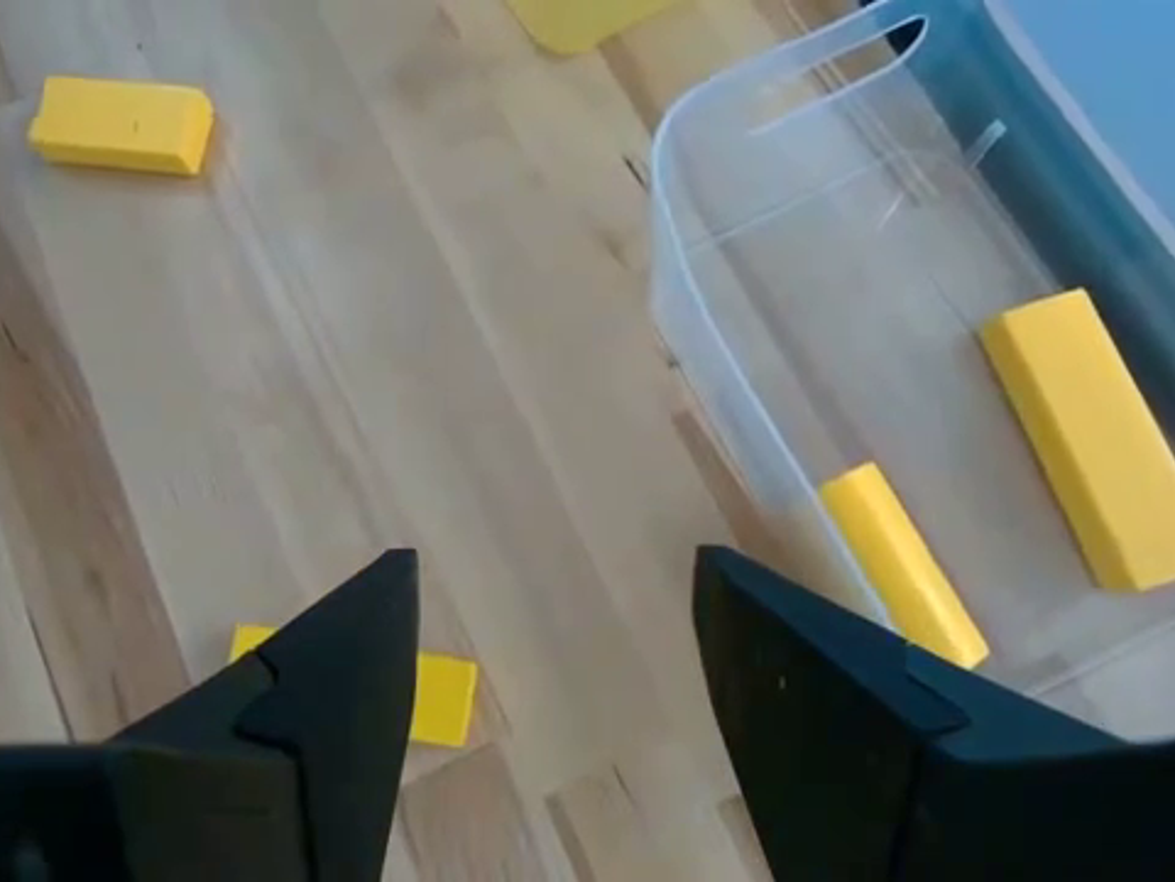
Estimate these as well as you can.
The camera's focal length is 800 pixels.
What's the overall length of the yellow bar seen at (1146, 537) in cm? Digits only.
8.9
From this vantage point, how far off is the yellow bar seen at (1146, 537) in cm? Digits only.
22.9
